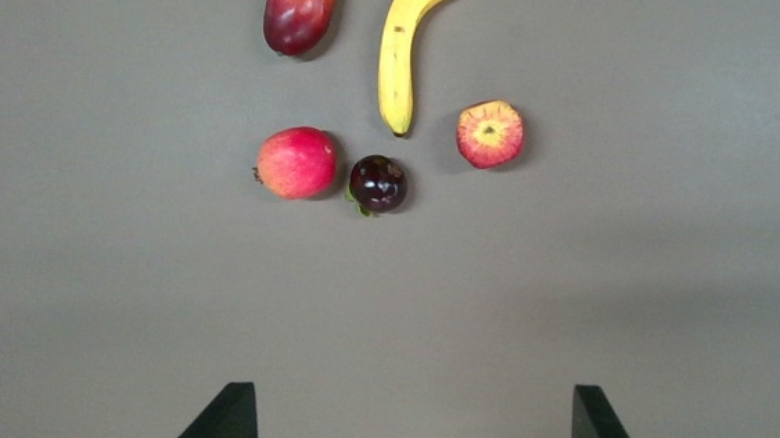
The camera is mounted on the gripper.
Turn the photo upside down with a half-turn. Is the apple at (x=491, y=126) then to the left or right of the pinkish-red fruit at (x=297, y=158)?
Left.
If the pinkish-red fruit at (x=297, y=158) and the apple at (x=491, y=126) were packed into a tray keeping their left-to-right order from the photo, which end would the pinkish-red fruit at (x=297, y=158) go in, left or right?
Left.
